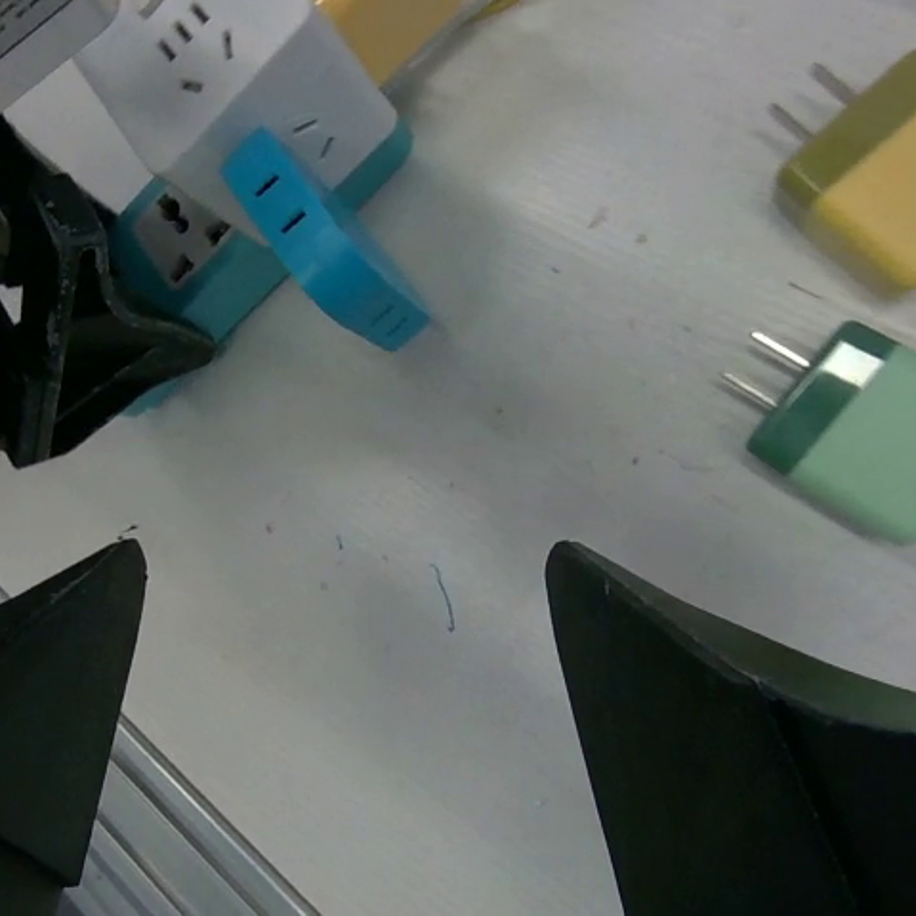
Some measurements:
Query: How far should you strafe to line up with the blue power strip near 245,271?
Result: left: 3.7 centimetres
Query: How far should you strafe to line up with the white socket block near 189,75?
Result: left: 4.0 centimetres
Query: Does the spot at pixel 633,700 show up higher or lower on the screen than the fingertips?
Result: lower
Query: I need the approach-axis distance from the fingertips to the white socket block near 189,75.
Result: 11.5 centimetres
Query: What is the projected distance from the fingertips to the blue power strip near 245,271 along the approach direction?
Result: 14.4 centimetres
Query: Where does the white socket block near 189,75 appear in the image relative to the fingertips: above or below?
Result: above
